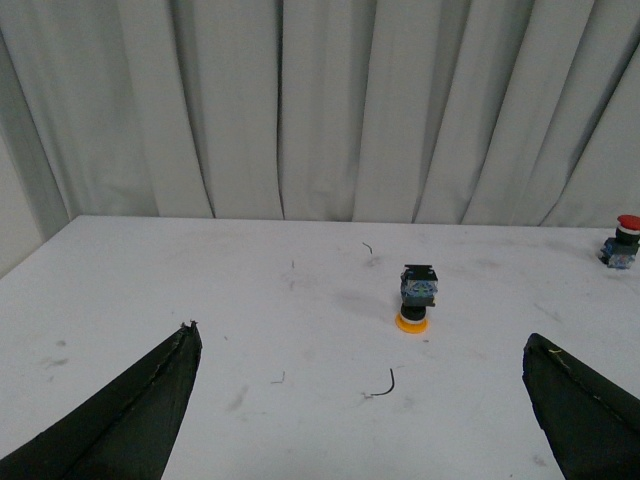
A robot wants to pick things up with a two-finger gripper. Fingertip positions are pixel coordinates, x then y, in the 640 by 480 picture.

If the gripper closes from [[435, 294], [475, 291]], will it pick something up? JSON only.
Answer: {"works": false, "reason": "finger_hits_object"}

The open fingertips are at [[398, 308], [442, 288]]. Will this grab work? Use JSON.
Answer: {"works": true}

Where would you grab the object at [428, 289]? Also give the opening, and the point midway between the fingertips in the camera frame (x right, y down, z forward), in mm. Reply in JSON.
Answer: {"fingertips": [[393, 282], [443, 305]], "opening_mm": 64, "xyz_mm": [111, 54, 456]}

